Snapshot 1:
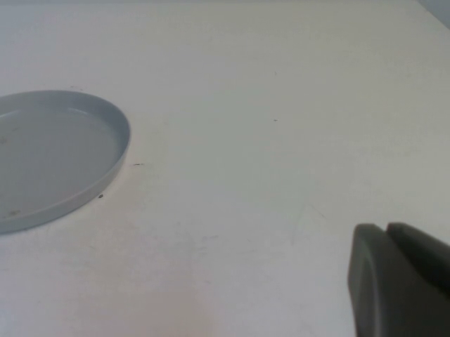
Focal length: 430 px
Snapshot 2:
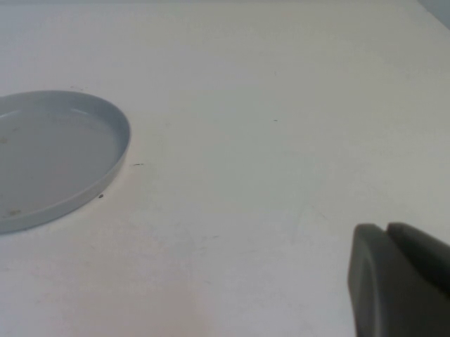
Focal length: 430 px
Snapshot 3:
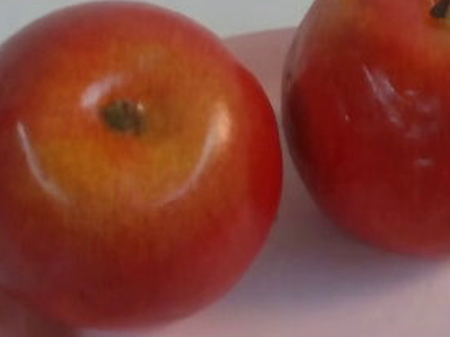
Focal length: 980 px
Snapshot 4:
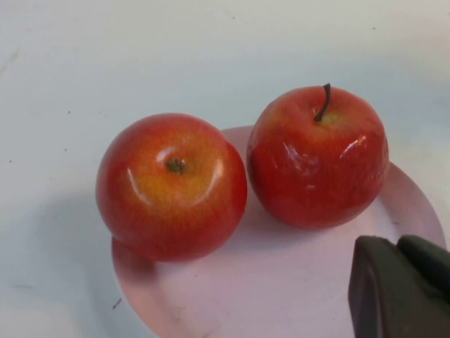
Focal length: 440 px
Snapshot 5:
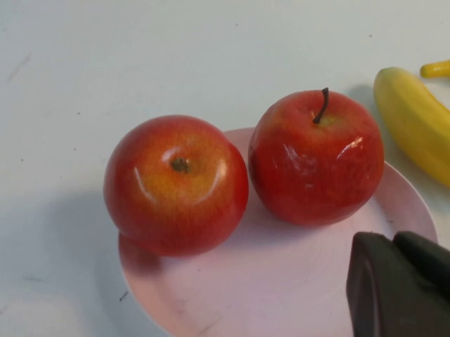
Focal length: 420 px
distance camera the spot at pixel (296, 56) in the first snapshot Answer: About 23 inches from the camera.
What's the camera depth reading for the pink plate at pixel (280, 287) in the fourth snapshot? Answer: Looks like 8 inches.
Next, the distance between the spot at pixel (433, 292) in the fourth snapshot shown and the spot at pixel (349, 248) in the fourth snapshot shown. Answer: 6 inches
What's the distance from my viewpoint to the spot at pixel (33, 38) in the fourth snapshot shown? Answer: I'd estimate 13 inches.
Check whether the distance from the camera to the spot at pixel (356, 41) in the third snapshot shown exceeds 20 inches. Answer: no
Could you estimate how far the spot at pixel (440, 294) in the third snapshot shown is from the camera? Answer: 9 inches from the camera.
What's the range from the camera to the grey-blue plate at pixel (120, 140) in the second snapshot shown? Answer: About 16 inches.
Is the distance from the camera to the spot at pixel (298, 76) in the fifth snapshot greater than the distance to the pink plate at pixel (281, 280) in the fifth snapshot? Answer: yes
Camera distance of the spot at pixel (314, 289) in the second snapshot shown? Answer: I'd say 11 inches.
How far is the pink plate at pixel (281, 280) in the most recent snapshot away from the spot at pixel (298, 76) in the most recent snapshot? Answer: Approximately 6 inches.
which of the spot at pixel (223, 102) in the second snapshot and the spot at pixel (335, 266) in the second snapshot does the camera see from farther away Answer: I'd go with the spot at pixel (223, 102) in the second snapshot.
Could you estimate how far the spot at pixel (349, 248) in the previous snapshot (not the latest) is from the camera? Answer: Its depth is about 9 inches.
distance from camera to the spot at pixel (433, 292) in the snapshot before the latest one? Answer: I'd estimate 3 inches.
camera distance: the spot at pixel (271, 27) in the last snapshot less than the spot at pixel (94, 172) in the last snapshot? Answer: no
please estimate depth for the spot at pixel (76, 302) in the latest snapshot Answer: Roughly 8 inches from the viewpoint.
